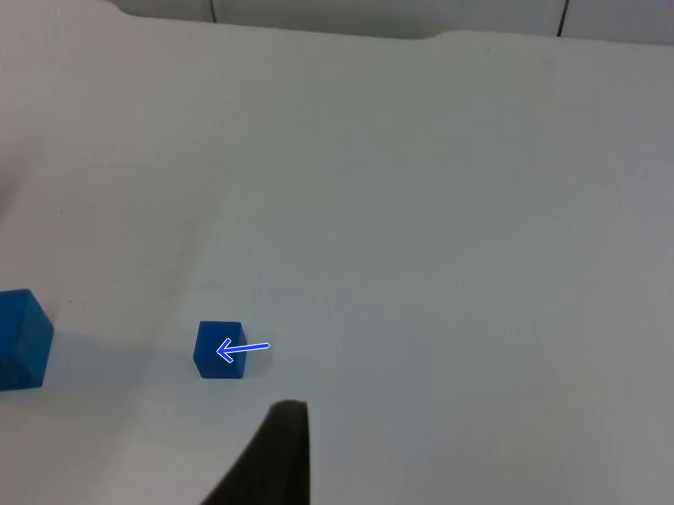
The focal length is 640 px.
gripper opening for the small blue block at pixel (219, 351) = 3.2 cm
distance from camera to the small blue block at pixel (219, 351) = 35.9 cm
